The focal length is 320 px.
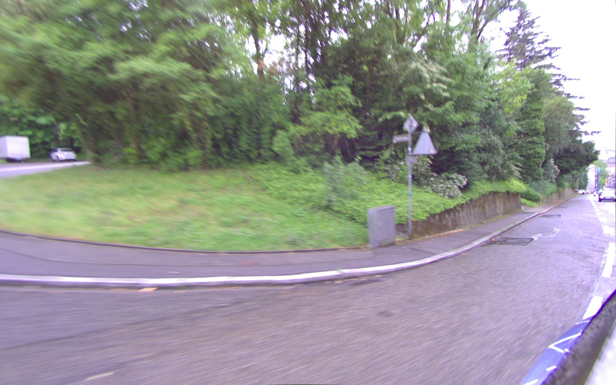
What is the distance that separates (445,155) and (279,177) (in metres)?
7.01

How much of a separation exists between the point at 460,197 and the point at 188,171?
417 inches

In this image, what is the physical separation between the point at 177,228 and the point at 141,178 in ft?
13.7

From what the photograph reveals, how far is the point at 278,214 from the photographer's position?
874 cm

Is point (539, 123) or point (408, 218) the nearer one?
point (408, 218)

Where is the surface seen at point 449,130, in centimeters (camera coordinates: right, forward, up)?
(612, 1333, 236)

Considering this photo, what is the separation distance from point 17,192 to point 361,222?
9755mm

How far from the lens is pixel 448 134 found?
13919 mm

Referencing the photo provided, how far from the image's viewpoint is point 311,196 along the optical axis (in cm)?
992

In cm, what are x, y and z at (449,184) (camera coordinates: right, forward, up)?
(594, 1298, 16)

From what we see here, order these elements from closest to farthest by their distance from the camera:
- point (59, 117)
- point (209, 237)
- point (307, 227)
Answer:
point (209, 237)
point (307, 227)
point (59, 117)

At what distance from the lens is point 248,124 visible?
464 inches

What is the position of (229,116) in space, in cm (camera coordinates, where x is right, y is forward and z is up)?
(-261, 1122, 244)

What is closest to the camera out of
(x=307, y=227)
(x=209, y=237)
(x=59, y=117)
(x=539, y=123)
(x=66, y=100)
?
(x=209, y=237)

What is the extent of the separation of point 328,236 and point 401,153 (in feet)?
21.8

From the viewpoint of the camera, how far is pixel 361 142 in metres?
14.2

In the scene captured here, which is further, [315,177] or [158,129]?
[158,129]

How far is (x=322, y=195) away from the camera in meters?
9.93

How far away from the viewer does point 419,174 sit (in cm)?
1328

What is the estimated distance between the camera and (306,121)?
11.4 m

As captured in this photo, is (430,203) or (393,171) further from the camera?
(393,171)

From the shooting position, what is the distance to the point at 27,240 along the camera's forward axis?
6.32 m

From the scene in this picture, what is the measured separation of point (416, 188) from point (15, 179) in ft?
46.4
